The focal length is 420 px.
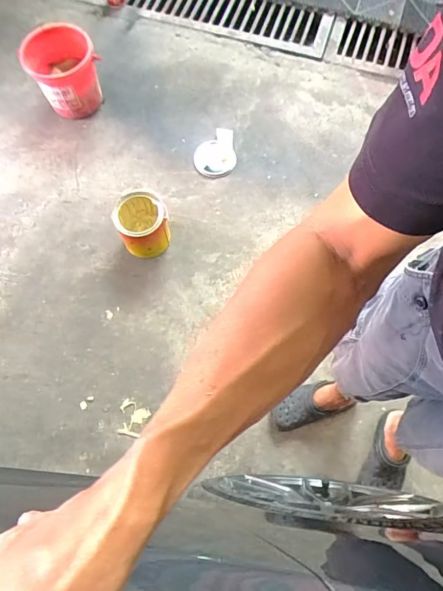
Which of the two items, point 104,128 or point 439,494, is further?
point 104,128

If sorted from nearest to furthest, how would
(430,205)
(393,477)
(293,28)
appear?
(430,205), (393,477), (293,28)

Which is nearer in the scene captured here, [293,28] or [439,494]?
[439,494]

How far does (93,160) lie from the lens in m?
1.516

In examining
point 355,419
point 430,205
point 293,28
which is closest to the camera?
point 430,205

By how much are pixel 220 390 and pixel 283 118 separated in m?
1.557

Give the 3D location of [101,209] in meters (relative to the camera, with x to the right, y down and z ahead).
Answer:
(-0.408, -0.293, 1.419)

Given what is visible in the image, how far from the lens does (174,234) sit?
139.3 centimetres

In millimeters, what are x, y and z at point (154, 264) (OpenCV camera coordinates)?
(-219, -103, 1363)

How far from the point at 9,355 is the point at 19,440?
0.848 feet

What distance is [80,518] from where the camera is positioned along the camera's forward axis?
22.6 centimetres

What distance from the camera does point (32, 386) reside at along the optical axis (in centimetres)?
125.6

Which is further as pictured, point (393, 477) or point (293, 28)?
point (293, 28)

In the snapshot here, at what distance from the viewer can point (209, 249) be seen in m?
1.394

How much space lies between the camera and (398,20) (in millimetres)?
1932

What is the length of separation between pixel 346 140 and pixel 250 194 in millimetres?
445

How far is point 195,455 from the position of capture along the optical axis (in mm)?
247

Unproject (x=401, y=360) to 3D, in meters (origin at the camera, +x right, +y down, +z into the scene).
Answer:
(0.255, 0.092, 0.588)

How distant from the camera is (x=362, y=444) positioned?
1189mm

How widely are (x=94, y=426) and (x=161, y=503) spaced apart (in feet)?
3.558

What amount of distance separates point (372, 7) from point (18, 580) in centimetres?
242.2

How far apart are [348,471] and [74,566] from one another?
1115 mm

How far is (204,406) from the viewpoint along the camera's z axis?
0.251 meters
